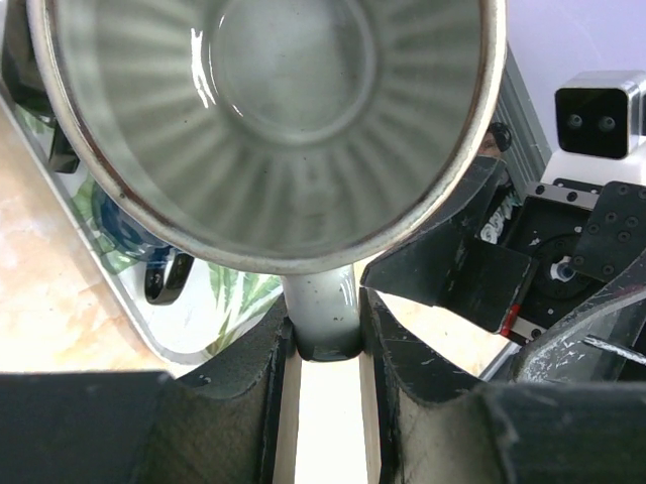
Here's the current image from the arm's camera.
Q: Between the point at x=89, y=222 and the point at x=485, y=211, which is nearer the lens?
a. the point at x=485, y=211
b. the point at x=89, y=222
A: a
Q: From the point at x=495, y=197, how far is the point at x=593, y=437?
a. 527 mm
b. 257 mm
A: b
Q: Give me the range from the camera to the point at x=473, y=132.
a. 94 mm
b. 44 mm
A: a
Q: Straight-line distance, the point at x=351, y=338 to the point at x=644, y=106?
a. 135 mm
b. 210 mm
A: b
Q: Do you think the point at x=644, y=106 or the point at x=495, y=197 is closer to the camera?
a. the point at x=495, y=197
b. the point at x=644, y=106
A: b
